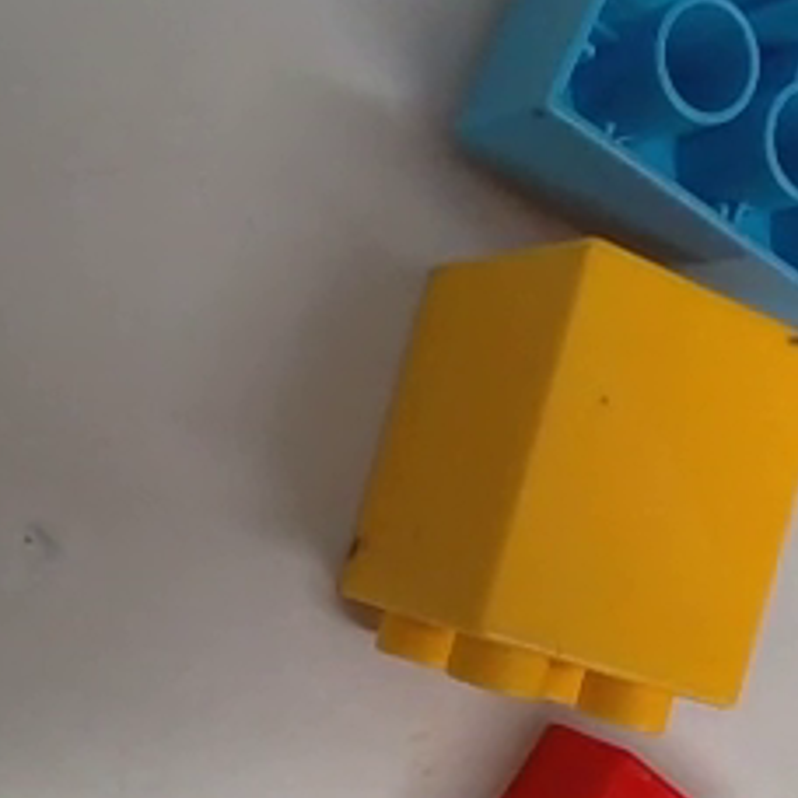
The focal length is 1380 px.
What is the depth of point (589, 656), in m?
0.130
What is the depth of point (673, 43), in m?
0.144
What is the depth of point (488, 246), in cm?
15.7
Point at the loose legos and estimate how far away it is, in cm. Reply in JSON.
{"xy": [603, 477], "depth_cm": 12.9}
